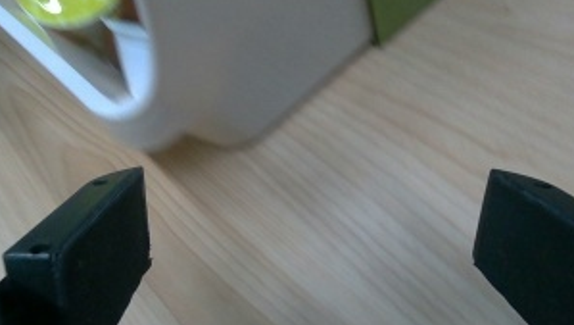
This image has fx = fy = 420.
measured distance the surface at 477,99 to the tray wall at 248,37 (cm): 11.7
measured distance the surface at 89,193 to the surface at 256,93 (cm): 9.8
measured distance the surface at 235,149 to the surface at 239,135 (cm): 1.2
